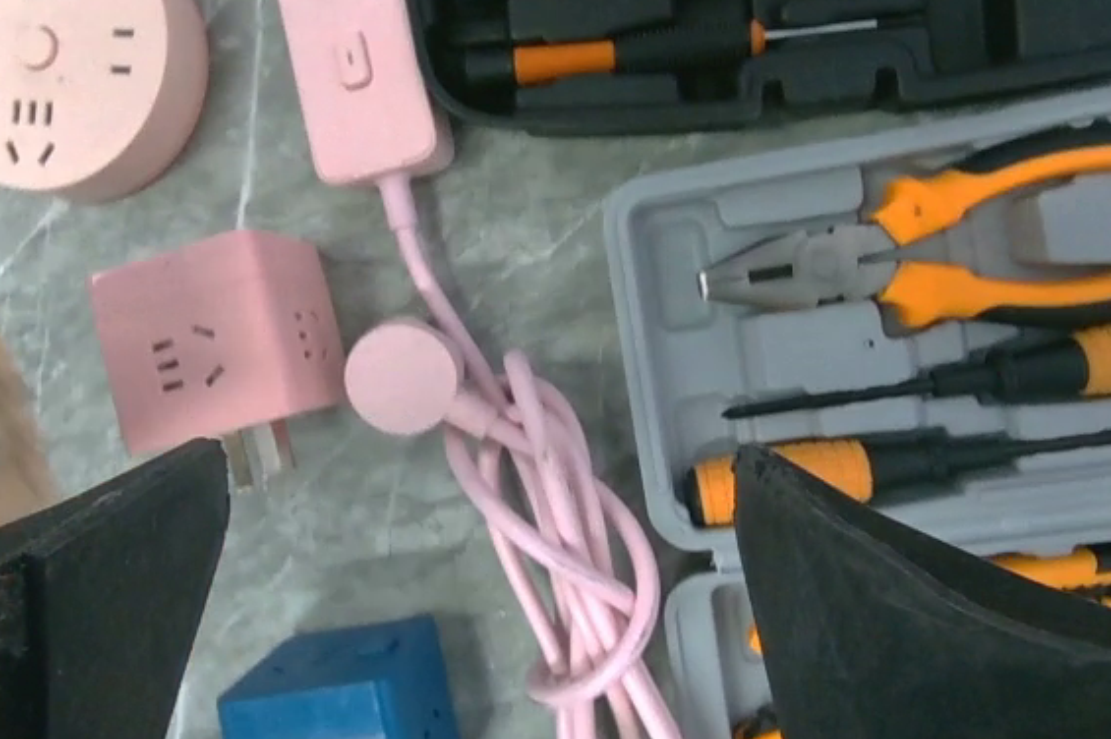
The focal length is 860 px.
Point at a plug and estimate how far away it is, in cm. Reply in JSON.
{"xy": [213, 311], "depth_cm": 25.8}
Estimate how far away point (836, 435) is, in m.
0.27
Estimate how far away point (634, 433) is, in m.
0.30
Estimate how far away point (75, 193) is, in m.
0.31
